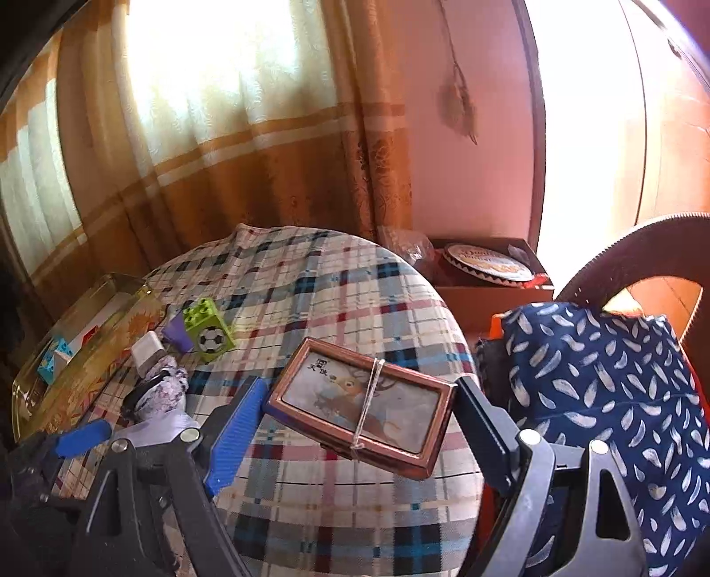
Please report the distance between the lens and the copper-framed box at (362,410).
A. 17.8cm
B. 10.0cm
B

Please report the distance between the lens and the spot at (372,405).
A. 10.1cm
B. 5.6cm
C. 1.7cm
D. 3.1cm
A

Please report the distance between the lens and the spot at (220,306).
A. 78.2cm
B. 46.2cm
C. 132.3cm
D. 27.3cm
D

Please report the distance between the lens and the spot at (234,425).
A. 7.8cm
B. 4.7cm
A

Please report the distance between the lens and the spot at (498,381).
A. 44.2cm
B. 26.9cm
B

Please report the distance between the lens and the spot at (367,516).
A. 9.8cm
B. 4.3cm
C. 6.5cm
A

